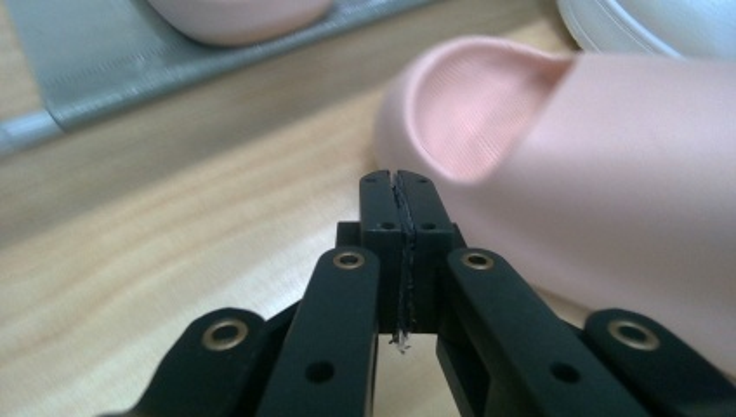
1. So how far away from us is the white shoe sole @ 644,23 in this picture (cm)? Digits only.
19.1
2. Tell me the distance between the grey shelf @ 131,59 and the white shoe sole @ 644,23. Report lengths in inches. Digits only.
10.2
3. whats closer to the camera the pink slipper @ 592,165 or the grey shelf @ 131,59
pink slipper
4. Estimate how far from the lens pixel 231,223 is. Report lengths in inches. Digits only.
6.0
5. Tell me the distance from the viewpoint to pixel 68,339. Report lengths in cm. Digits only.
12.6
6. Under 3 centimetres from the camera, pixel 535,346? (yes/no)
No
